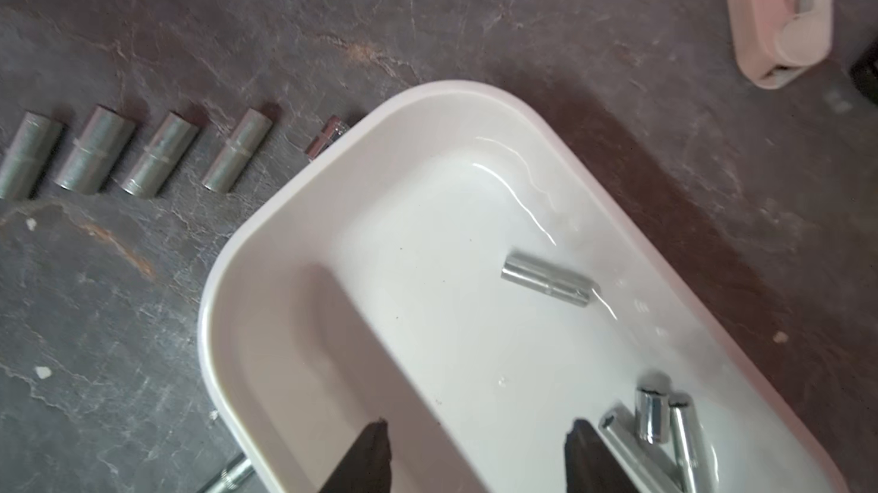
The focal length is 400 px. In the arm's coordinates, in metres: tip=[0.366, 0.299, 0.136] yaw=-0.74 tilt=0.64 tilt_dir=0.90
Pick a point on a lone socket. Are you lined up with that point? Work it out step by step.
Lone socket: pixel (548, 280)
Spot straight below the gripper: (484, 365)
Error right in the picture ~ 0.033 m
Error up in the picture ~ 0.041 m
Picture right, in the arm's axes = (cos(yaw), sin(yaw)) = (cos(-0.74), sin(-0.74)) = (0.738, -0.674)
Picture up, in the arm's axes = (-sin(yaw), cos(yaw)) = (0.674, 0.738)
Move = error right * picture right + error up * picture up = 0.033 * (0.738, -0.674) + 0.041 * (0.674, 0.738) = (0.052, 0.008) m
New position = tip + move = (0.366, 0.299) + (0.052, 0.008) = (0.418, 0.307) m
Distance to move = sqrt(0.052**2 + 0.008**2) = 0.053 m
Lined up (within 0.02 m)? 0.053 >= 0.02, so no
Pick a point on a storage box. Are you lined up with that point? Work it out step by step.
Storage box: pixel (290, 197)
Spot straight below the gripper: (484, 365)
Error right in the picture ~ -0.078 m
Error up in the picture ~ 0.069 m
Picture right, in the arm's axes = (cos(yaw), sin(yaw)) = (cos(-0.74), sin(-0.74)) = (0.738, -0.674)
Picture up, in the arm's axes = (-sin(yaw), cos(yaw)) = (0.674, 0.738)
Move = error right * picture right + error up * picture up = -0.078 * (0.738, -0.674) + 0.069 * (0.674, 0.738) = (-0.011, 0.103) m
New position = tip + move = (0.366, 0.299) + (-0.011, 0.103) = (0.355, 0.402) m
Distance to move = sqrt((-0.011)**2 + 0.103**2) = 0.104 m
Lined up (within 0.02 m)? 0.104 >= 0.02, so no
